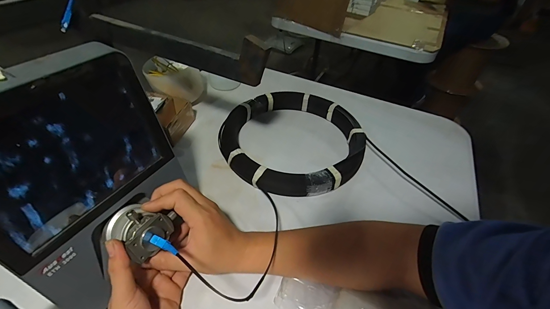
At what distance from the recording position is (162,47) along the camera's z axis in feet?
1.477

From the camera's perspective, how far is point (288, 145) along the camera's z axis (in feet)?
1.983

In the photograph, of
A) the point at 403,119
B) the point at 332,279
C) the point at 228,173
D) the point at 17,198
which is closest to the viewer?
the point at 17,198

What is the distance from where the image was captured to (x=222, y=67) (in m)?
0.421

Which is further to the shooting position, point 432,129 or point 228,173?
point 432,129

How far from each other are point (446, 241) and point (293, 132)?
1.269 ft

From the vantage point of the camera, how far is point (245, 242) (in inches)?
14.02

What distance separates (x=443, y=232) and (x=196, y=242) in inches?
11.86

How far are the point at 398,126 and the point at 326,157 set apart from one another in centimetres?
22.1

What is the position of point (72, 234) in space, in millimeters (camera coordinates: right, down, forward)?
(-215, 85, 282)

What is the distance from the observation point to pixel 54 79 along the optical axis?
0.242 metres

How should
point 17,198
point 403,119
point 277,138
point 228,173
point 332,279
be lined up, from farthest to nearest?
point 403,119
point 277,138
point 228,173
point 332,279
point 17,198

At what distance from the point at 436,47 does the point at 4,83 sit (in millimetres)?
1250

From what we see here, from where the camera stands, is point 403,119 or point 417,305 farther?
point 403,119

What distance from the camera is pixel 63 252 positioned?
0.276 metres

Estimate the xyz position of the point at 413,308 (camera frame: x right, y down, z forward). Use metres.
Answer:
(0.186, 0.207, 0.356)

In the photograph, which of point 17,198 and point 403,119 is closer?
point 17,198

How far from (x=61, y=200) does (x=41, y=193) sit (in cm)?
1.9

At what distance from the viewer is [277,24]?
1171mm

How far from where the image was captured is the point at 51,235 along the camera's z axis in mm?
268

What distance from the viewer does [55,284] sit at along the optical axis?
274 millimetres

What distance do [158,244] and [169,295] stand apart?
93mm

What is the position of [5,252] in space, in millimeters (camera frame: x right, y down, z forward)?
(-240, 88, 236)
